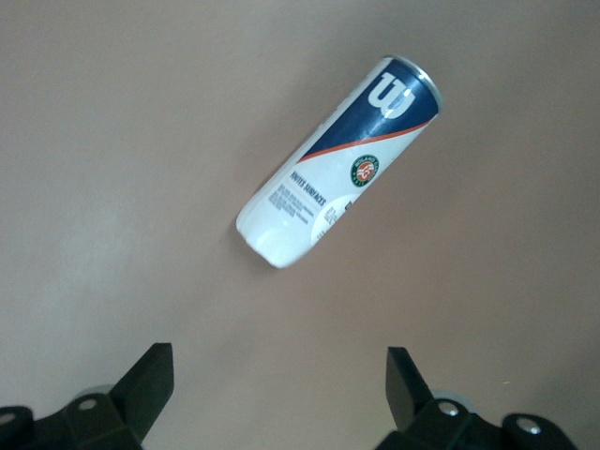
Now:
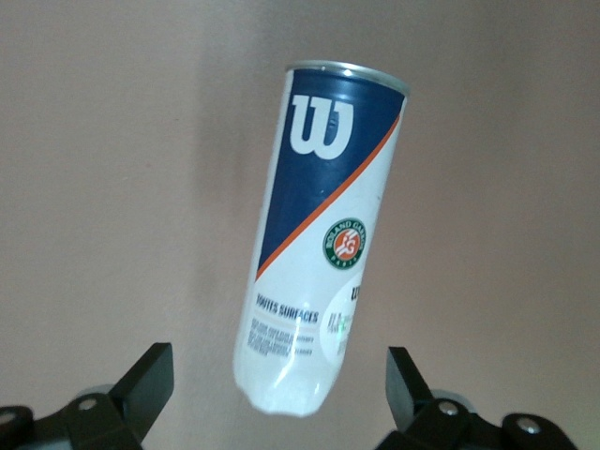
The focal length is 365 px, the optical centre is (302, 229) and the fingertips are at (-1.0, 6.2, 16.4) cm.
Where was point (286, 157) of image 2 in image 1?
[361, 102]
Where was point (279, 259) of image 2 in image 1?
[322, 156]
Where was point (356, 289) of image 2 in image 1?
[350, 204]
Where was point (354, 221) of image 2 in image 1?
[376, 161]
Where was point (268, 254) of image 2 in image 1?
[317, 150]
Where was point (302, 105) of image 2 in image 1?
[387, 79]
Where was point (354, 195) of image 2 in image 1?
[385, 146]
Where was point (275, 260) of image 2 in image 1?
[319, 156]
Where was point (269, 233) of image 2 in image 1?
[325, 138]
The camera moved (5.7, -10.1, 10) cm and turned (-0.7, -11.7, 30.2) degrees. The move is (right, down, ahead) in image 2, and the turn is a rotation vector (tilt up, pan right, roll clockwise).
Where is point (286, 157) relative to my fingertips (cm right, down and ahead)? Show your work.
Match in image 1: (361, 102)
Lens distortion: small
With the camera's turn undone = (361, 102) rotated by (0.7, 11.7, -30.2) degrees = (360, 60)
Disparity in y = 60 − 157 = -97 px
Pixels from centre = 60 − 229 = -169 px
Depth = (focal length × move down − pixels from centre × move ahead) / disparity = (365 × (-10.1) − (-169) × 10) / (-97) = (-3686.5 − (-1690)) / (-97) = -1996.5 / (-97) = 20.6 cm
Right of the camera = (x − centre x) × depth / focal length = (286 − 302) × 20.6 / 365 = -0.9 cm
Down from the camera = (y − centre y) × depth / focal length = (157 − 229) × 20.6 / 365 = -4.1 cm
From the fingertips = (right, down, depth) − fingertips = (-0.9, -4.1, 20.6) − (-1.0, 6.2, 16.4) = (0.1, -10.3, 4.2) cm
Between the fingers? no
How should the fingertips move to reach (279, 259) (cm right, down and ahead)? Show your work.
Match in image 1: (322, 156)
Lens distortion: small
With the camera's turn undone = (322, 156) rotated by (0.7, 11.7, -30.2) degrees = (353, 130)
Disparity in y = 130 − 259 = -129 px
Pixels from centre = 130 − 229 = -99 px
Depth = (focal length × move down − pixels from centre × move ahead) / disparity = (365 × (-10.1) − (-99) × 10) / (-129) = (-3686.5 − (-990)) / (-129) = -2696.5 / (-129) = 20.9 cm
Right of the camera = (x − centre x) × depth / focal length = (279 − 302) × 20.9 / 365 = -1.3 cm
Down from the camera = (y − centre y) × depth / focal length = (259 − 229) × 20.9 / 365 = 1.7 cm
From the fingertips = (right, down, depth) − fingertips = (-1.3, 1.7, 20.9) − (-1.0, 6.2, 16.4) = (-0.3, -4.5, 4.5) cm
Between the fingers? no
